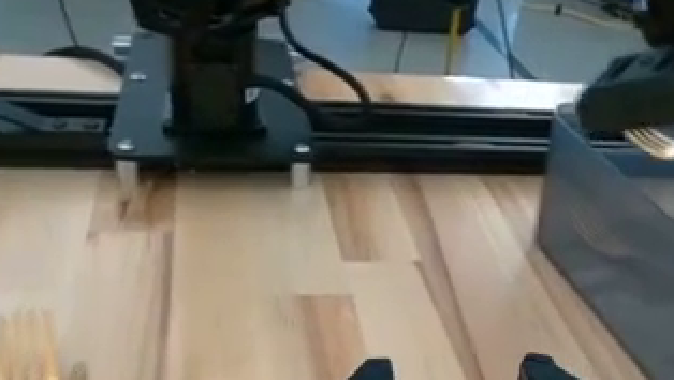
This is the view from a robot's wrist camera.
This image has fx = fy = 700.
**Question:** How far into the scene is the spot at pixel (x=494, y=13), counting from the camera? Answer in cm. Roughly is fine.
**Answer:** ~359 cm

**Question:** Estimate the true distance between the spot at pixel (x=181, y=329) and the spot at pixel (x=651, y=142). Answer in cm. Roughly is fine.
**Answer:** ~23 cm

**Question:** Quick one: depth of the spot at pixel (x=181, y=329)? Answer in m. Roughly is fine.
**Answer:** ~0.33 m

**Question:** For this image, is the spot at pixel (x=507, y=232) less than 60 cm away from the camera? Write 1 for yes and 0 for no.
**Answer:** 1

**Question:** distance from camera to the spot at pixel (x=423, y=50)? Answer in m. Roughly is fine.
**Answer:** ~3.04 m

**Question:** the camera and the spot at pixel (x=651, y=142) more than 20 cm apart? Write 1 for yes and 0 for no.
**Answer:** 1

